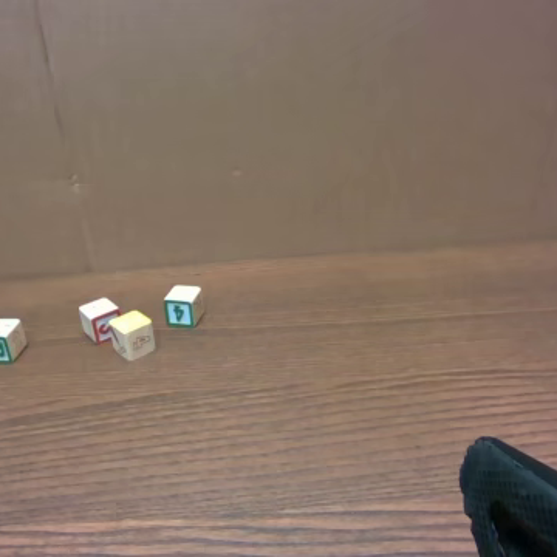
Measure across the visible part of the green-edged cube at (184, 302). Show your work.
Actual size ≈ 4.0 cm
Edges: (184, 287), (184, 327)
Size in pixels = 327 - 287 = 40 px
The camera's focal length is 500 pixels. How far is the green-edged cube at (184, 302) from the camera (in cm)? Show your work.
Depth = focal length * actual size / size in pixels = 500 * 4.0 / 40 = 50.0 cm
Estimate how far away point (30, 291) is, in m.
0.606
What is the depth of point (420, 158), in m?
0.584
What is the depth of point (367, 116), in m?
0.562
